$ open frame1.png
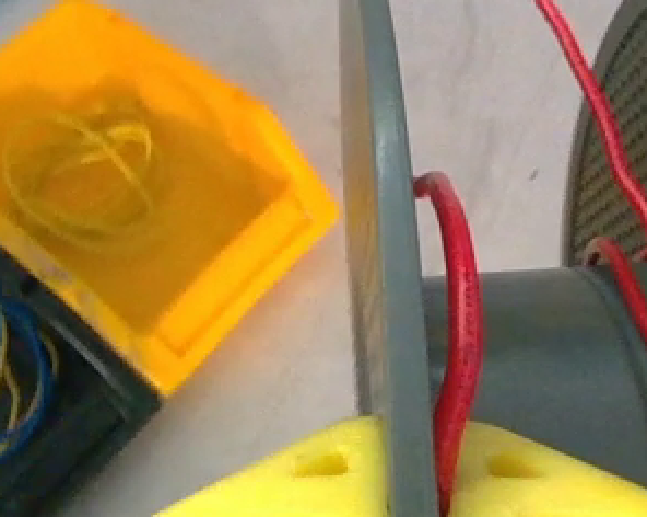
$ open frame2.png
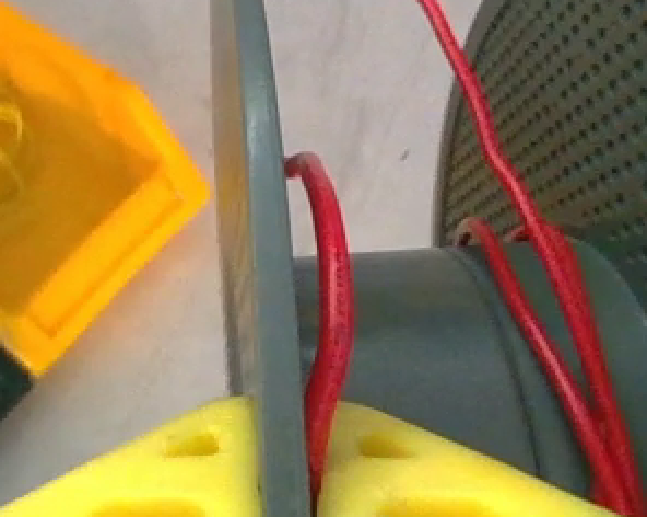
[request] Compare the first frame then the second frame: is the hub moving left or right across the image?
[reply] Left.
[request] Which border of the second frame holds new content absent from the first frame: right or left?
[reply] Right.
